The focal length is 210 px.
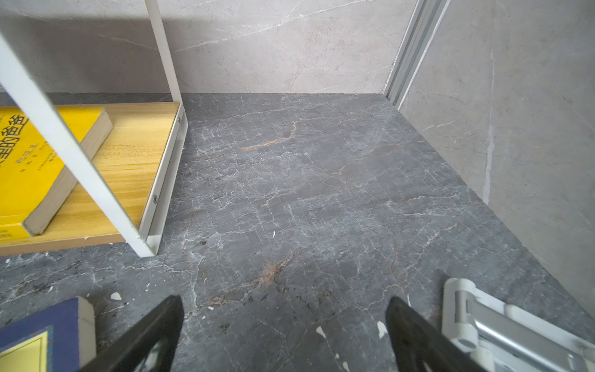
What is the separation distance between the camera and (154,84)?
382 millimetres

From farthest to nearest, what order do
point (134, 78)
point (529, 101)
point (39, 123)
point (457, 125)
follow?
point (134, 78) → point (457, 125) → point (529, 101) → point (39, 123)

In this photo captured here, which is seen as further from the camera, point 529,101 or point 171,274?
point 529,101

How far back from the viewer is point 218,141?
0.301 meters

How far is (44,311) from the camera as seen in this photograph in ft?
0.440

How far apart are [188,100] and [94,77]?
16.3 centimetres

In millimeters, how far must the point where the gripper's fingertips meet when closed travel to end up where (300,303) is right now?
86

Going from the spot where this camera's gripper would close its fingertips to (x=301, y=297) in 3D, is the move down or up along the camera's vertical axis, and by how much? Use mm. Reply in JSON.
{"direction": "down", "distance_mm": 36}

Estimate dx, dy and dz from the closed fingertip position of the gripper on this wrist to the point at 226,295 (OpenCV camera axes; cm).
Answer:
(-4.6, 3.3, 7.6)

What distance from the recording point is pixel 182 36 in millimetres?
354

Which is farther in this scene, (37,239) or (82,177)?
(37,239)

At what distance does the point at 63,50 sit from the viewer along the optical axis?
0.341 metres

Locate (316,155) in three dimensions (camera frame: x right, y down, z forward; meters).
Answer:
(0.046, -0.041, 0.296)

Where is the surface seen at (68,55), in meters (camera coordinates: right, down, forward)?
(-0.357, -0.204, 0.345)

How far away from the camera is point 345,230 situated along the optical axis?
218 mm

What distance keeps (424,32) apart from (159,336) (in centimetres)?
52.5

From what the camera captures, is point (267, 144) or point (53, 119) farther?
point (267, 144)

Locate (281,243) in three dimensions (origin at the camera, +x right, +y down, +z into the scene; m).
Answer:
(-0.003, 0.052, 0.203)

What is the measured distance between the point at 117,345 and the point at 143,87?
1.428ft

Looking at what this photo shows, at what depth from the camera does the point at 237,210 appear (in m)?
0.226

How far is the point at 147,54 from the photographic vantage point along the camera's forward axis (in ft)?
1.177

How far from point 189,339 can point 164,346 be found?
0.089m

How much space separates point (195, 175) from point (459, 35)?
0.446m

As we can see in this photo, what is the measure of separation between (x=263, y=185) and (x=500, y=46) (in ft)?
1.188

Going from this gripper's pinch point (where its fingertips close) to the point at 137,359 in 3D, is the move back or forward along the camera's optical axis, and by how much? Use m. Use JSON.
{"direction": "back", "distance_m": 0.031}

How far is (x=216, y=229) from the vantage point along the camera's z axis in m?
0.209

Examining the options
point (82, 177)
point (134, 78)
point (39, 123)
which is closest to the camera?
point (39, 123)
